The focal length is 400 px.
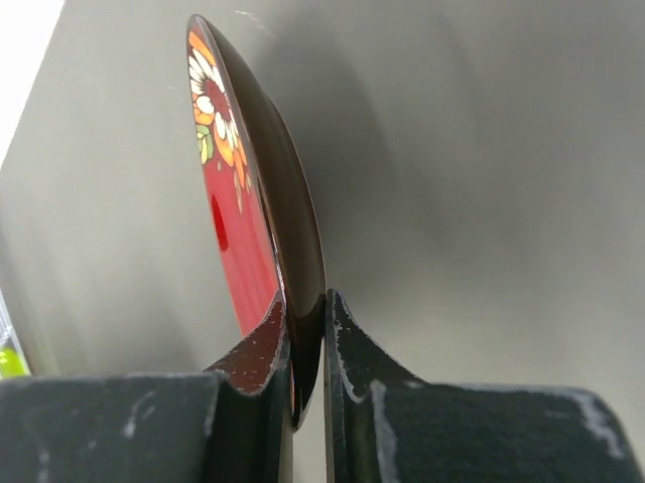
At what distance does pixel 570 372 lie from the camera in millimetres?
142

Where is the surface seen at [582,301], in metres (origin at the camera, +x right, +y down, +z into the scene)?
(0.090, 0.020, 0.136)

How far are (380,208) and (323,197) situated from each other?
0.108ft

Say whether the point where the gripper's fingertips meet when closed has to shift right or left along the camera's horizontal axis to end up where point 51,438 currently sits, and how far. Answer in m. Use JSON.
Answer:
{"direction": "left", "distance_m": 0.017}

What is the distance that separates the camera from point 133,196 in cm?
31.9

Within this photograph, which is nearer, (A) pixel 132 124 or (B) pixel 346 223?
(B) pixel 346 223

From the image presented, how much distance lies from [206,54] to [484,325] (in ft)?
0.475

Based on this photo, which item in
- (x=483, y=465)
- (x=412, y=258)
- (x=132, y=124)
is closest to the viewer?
(x=483, y=465)

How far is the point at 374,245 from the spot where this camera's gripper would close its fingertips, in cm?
4.9

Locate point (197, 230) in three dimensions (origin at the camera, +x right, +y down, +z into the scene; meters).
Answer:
(-0.086, -0.010, 0.272)

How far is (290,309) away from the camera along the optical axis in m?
0.108

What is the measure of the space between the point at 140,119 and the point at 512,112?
10.11 inches

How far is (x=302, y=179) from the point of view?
12.5 centimetres

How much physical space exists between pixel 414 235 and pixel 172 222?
0.192 m

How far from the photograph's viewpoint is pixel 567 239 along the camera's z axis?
0.443ft

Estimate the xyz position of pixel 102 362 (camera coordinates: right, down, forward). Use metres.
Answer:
(-0.246, 0.132, 0.437)

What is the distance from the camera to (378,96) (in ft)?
0.552

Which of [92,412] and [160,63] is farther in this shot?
[160,63]

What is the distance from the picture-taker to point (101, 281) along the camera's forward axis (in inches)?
15.52

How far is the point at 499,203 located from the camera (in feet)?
0.481

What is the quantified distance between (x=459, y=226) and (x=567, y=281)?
0.140ft

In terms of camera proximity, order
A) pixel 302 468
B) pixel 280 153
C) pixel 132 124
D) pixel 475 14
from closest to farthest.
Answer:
pixel 280 153
pixel 475 14
pixel 302 468
pixel 132 124

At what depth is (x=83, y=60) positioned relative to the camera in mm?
327

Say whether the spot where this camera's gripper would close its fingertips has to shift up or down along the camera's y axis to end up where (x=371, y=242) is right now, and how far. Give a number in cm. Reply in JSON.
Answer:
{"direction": "up", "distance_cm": 2.1}

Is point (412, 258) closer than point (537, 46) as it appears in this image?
No

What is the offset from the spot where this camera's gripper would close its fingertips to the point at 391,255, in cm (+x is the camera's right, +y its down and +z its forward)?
(3.5, -1.6, 3.1)

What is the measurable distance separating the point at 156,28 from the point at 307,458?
0.294 m
